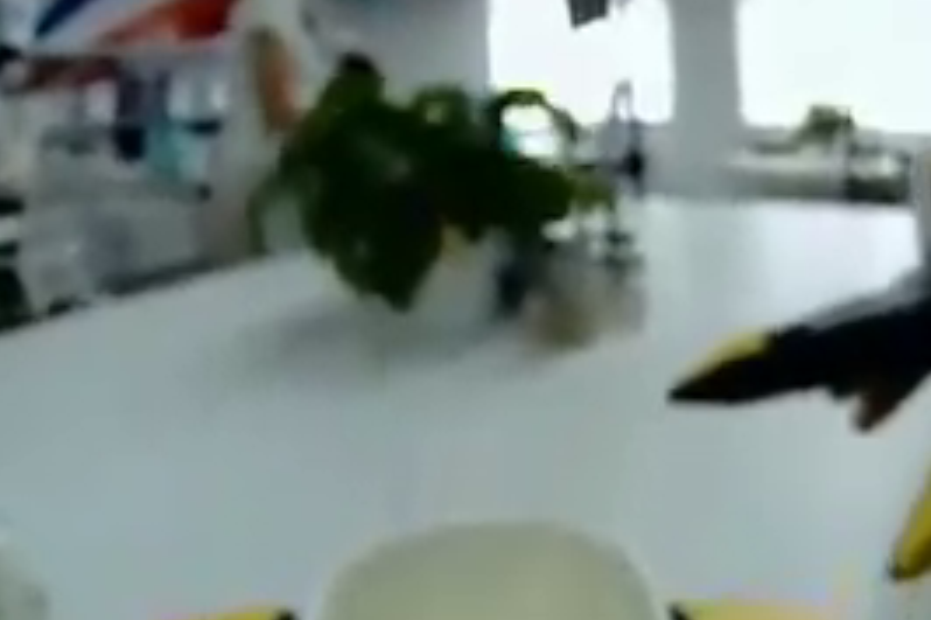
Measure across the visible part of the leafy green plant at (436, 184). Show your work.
Real size ≈ 26.5 cm
Opposite edges: (361, 294), (500, 92)
Size in pixels = sqrt((500 - 361)^2 + (294 - 92)^2) = 245 px
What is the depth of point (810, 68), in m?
4.723
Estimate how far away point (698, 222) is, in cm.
157.6
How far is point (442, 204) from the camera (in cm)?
75.0
